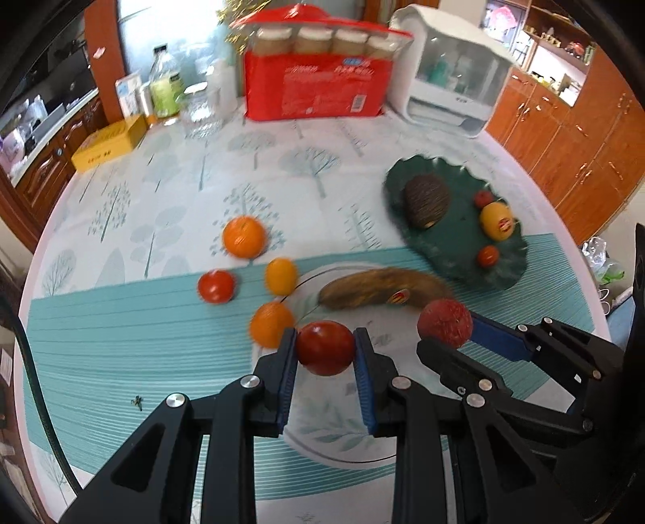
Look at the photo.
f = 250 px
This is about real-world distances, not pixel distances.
As the crow flies, the spot at (524, 182) to the spot at (240, 178) is 63.8 cm.
Looking at the spot at (240, 178) and the spot at (524, 182), the camera sits closer to the spot at (240, 178).
Of the spot at (227, 394) and the spot at (161, 200), the camera is closer to the spot at (227, 394).
Of the spot at (358, 301) and the spot at (144, 164), the camera is closer to the spot at (358, 301).
The real-world distance between the spot at (227, 394) and the spot at (144, 164) is approximately 45.1 cm.
In camera coordinates, the spot at (316, 412) has a depth of 18.8 cm.
